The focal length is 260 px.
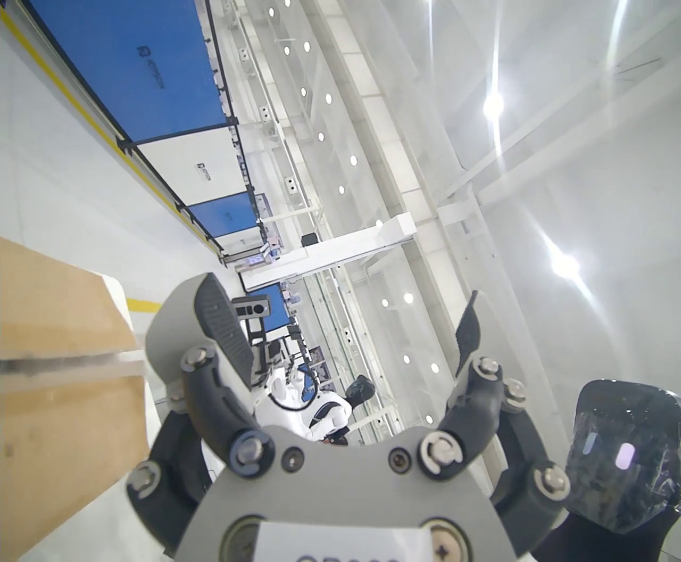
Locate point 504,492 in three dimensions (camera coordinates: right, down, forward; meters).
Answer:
(0.043, 0.059, 0.066)

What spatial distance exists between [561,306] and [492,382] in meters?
5.59

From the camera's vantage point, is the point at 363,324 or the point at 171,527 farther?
the point at 363,324

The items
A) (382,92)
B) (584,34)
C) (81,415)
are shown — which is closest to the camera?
(81,415)

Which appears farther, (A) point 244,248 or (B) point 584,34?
(A) point 244,248

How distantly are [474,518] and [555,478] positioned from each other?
29mm

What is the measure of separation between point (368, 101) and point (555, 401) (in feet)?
24.55

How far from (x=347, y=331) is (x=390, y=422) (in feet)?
9.74

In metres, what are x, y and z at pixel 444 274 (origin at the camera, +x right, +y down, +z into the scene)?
(2.133, -0.140, 5.563)

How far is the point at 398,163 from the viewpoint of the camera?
5.57 meters

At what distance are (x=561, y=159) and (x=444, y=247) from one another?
2.55 m

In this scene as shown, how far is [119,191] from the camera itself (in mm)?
2141

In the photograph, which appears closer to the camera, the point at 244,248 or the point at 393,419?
the point at 244,248

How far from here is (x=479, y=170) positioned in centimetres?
457.4

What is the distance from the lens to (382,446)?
61 mm

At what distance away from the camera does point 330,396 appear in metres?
2.01

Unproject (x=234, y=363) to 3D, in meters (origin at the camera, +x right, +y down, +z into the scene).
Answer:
(-0.041, 0.030, 0.092)

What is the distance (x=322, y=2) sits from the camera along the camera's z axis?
569.5 centimetres

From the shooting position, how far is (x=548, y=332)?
15.108 ft

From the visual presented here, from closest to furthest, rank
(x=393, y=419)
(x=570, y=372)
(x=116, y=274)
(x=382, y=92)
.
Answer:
(x=116, y=274), (x=570, y=372), (x=382, y=92), (x=393, y=419)

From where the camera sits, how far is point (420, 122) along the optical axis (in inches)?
205.68

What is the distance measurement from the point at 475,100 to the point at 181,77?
173.80 inches

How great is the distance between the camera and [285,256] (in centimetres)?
581.3
